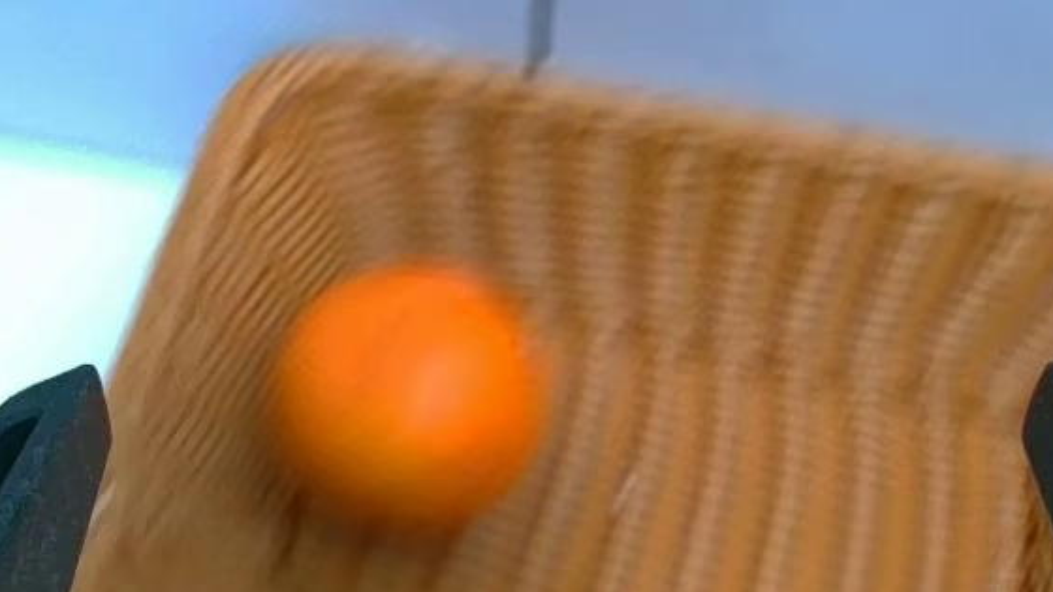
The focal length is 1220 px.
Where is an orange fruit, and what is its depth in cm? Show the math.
Pixel: (410, 389)
Opposite edges: (271, 397), (546, 397)
Size in the image = 546 - 271 = 275 px
Actual size ~ 7.6 cm
Distance from the camera = focal length * actual size / size in the image = 1220 * 7.6 / 275 = 33.7 cm
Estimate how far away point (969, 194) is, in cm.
33.9
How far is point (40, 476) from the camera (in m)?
0.102
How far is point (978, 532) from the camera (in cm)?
37.3
